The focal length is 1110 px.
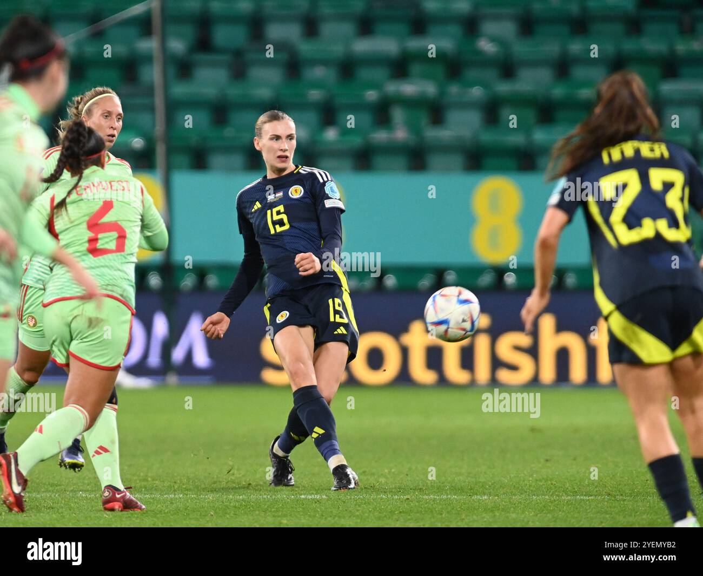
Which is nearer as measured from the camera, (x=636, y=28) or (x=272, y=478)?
(x=272, y=478)

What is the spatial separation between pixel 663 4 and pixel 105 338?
1659 centimetres

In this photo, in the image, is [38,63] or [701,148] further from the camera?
[701,148]

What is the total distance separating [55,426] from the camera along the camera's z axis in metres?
5.28

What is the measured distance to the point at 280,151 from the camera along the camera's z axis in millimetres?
6938

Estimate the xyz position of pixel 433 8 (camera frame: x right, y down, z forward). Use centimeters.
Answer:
(141, -482, 1914)

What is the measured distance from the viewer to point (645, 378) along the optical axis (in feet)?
14.9

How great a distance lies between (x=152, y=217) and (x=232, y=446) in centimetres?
362

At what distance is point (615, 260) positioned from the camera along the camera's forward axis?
460 centimetres

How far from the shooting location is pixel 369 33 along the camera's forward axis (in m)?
19.3

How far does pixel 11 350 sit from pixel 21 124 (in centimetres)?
93

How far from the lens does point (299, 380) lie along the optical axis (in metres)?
6.63

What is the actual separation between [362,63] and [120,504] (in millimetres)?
13518

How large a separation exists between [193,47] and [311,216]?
12.9 m

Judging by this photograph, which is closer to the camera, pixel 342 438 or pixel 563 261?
pixel 342 438

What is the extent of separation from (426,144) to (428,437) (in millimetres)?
7152

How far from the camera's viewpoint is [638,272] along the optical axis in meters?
4.54

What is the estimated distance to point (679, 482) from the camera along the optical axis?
449cm

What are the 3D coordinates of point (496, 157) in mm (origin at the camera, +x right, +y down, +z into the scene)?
(2109, -1897, 16125)

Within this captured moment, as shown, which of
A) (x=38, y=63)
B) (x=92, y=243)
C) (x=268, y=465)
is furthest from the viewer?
(x=268, y=465)

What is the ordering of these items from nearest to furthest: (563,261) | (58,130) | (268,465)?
(58,130) → (268,465) → (563,261)

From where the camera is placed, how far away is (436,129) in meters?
16.4

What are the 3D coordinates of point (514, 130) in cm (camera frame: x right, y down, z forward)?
(241, -232, 1639)
